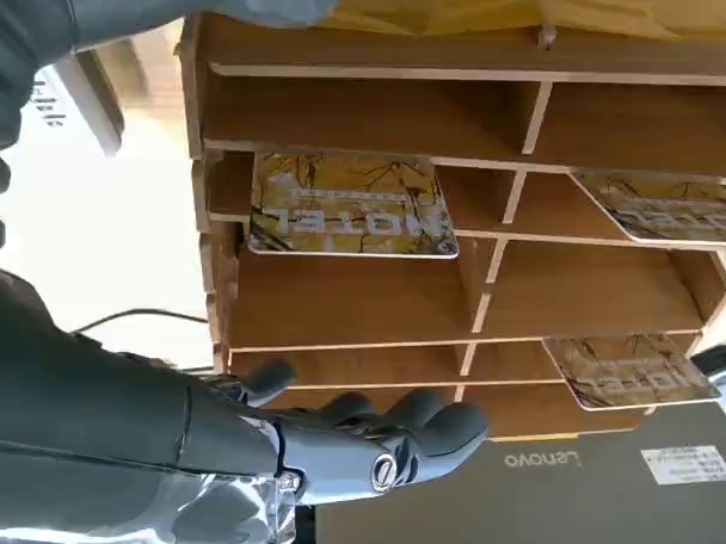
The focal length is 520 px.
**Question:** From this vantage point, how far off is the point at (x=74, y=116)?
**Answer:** 19.4 centimetres.

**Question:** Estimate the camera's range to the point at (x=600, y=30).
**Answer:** 15.5 centimetres.

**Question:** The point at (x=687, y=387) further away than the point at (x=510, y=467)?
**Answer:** No.

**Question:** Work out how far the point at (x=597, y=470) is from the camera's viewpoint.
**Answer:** 40.1 centimetres.

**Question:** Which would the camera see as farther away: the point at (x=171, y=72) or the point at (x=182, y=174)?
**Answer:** The point at (x=182, y=174).

